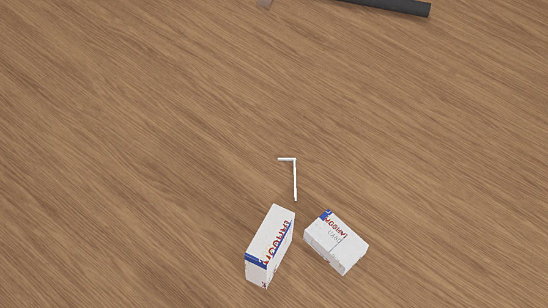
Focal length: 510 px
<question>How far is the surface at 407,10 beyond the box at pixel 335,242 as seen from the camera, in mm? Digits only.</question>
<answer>256</answer>
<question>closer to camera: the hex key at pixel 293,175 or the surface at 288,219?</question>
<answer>surface at 288,219</answer>
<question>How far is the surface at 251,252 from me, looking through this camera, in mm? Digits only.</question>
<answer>567</answer>
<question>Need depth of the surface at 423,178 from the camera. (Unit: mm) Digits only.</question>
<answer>720</answer>
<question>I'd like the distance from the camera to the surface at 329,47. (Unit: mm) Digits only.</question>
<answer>855</answer>
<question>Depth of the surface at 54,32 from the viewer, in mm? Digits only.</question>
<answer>860</answer>
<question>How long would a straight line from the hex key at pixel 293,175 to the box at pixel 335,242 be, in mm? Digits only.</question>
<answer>123</answer>
